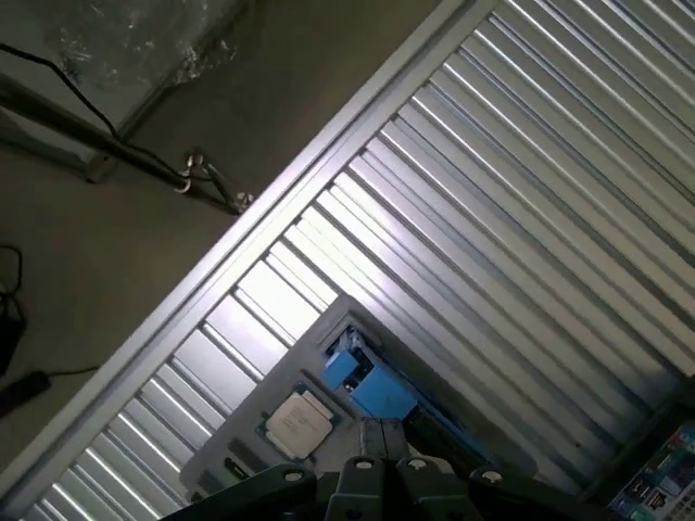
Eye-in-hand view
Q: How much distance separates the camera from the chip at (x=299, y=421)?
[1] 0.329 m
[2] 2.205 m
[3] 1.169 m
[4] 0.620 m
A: 1
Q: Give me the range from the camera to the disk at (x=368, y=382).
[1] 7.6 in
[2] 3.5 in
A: 1
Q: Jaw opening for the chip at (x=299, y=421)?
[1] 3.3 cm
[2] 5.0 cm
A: 2
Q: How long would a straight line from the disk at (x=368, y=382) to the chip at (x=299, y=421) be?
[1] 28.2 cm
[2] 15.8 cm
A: 2
